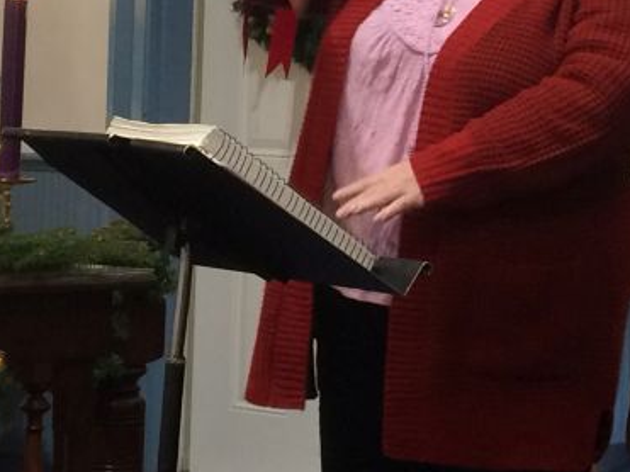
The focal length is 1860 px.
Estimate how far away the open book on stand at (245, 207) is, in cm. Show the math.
Opposite edges: (13, 133), (426, 273)
Physical size ~ 42.4 cm
Size in the image = sqrt((426 - 13)**2 + (273 - 133)**2) = 436 px
Distance = focal length * physical size / size in the image = 1860 * 42.4 / 436 = 180.9 cm
